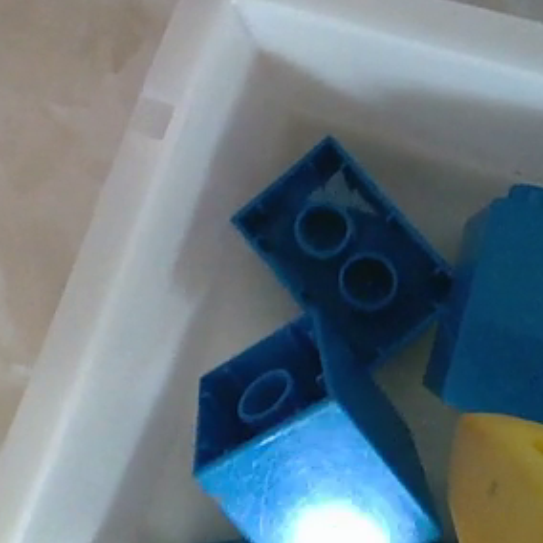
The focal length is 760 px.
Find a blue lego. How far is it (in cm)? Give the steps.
Pixel: (333, 238)
Endpoints: (280, 180), (417, 334)
Apparent size = sqrt((417 - 280)**2 + (334 - 180)**2) = 206 px
Actual size ~ 4.7 cm
Distance = focal length * actual size / apparent size = 760 * 4.7 / 206 = 17.3 cm
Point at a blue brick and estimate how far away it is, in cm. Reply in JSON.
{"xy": [308, 461], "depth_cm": 13.6}
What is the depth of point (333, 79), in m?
0.159
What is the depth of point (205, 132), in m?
0.145
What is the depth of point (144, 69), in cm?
22.5
